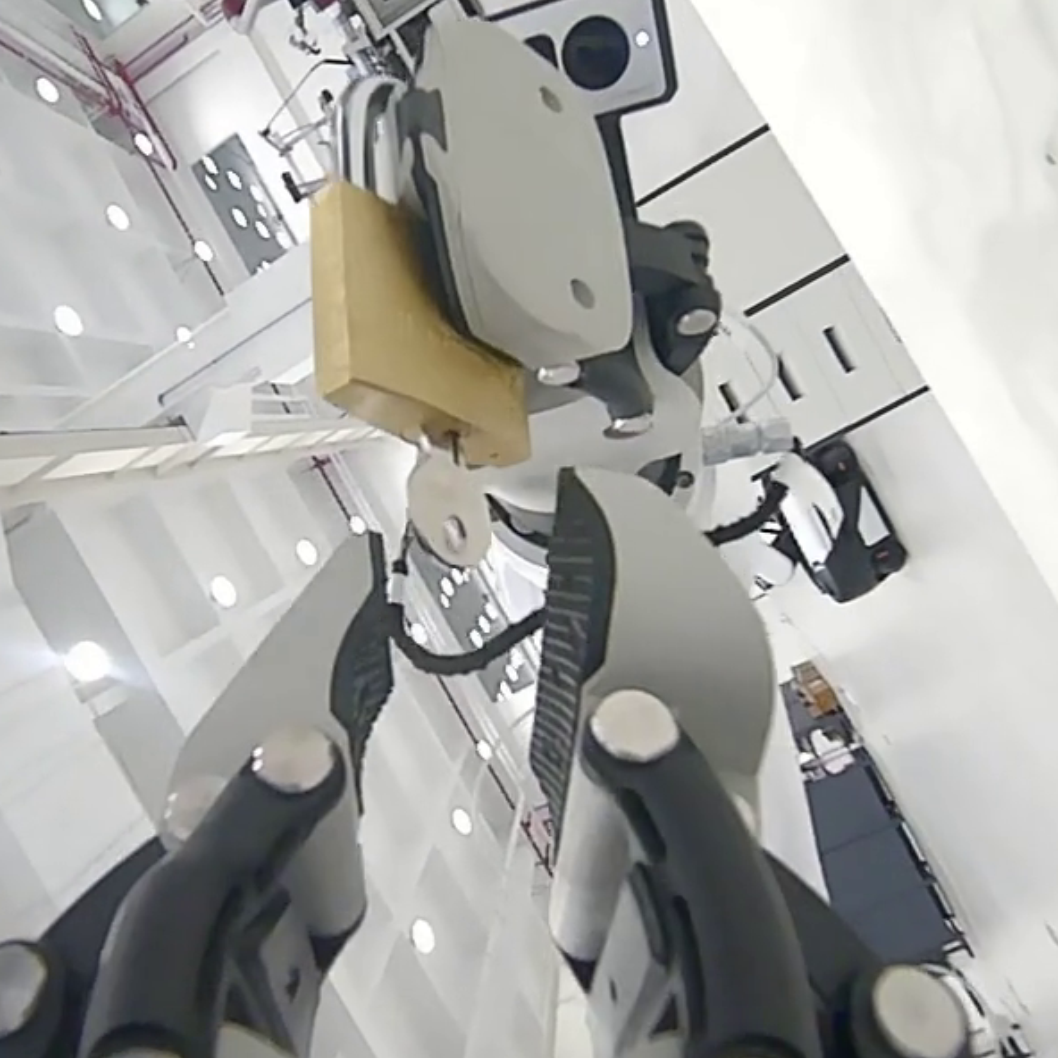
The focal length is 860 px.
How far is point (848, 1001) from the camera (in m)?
0.068
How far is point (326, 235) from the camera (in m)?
0.120
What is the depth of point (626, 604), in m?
0.104
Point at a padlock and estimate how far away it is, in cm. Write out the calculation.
Pixel: (394, 322)
Edges: (311, 243), (487, 466)
Apparent size = sqrt((487 - 311)^2 + (466 - 243)^2) = 284 px
Physical size ≈ 4.3 cm
Depth = focal length * physical size / apparent size = 860 * 4.3 / 284 = 13.0 cm
